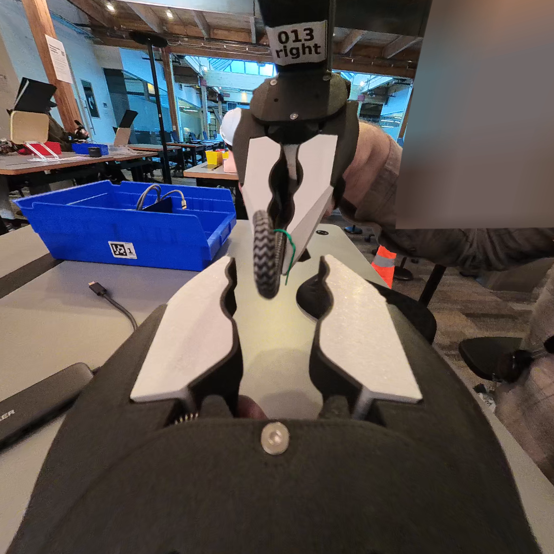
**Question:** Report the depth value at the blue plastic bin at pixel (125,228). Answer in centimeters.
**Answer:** 36 cm

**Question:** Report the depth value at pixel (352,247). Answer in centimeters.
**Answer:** 55 cm

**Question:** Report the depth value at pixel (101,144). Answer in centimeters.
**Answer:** 263 cm

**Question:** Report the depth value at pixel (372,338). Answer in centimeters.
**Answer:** 8 cm

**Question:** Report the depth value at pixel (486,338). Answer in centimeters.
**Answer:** 37 cm

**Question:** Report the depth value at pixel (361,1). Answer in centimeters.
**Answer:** 297 cm

